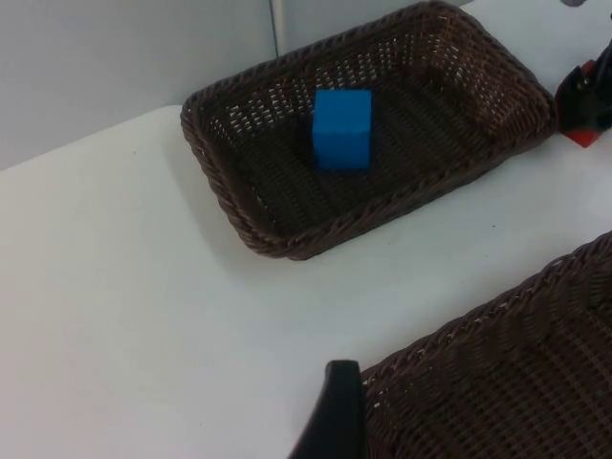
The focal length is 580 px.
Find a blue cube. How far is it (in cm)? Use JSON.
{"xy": [342, 112], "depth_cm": 50.3}
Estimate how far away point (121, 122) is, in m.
0.61
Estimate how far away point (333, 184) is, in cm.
53.1
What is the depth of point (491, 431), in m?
0.42
